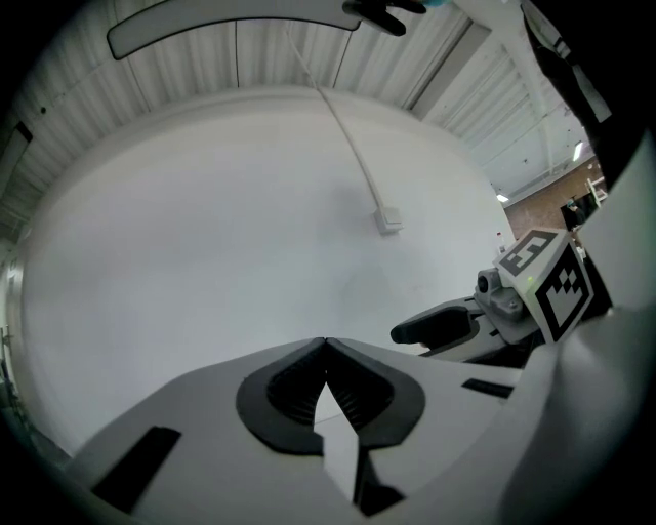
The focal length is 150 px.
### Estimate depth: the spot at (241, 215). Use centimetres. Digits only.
39.2

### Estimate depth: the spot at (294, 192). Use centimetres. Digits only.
45.0

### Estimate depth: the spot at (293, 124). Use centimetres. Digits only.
54.3

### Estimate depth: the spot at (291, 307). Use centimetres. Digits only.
36.3

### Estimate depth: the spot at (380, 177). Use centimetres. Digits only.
56.1

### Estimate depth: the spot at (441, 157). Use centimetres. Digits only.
81.1

